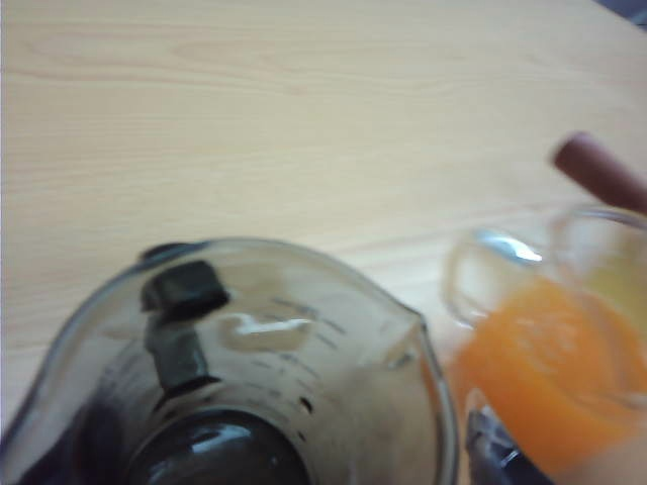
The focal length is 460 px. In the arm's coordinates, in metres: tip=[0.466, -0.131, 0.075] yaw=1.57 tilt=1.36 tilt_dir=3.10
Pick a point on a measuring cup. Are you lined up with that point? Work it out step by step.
Measuring cup: pixel (192, 394)
Spot straight below the gripper: (268, 481)
Error right in the image ≈ -0.023 m
Error up in the image ≈ 0.020 m
Image right, in the arm's axes = (cos(yaw), sin(yaw)) = (cos(1.57), sin(1.57)) = (0.001, 1.000)
Image up, in the arm's axes = (-sin(yaw), cos(yaw)) = (-1.000, 0.001)
Move = error right × image right + error up × image up = -0.023 × (0.001, 1.000) + 0.020 × (-1.000, 0.001) = (-0.020, -0.023) m
New position = tip + move = (0.466, -0.131) + (-0.020, -0.023) = (0.446, -0.154) m
Length of the move = √((-0.020)² + (-0.023)²) = 0.030 m
Lined up (within 0.02 m)? 0.030 ≥ 0.02, so no
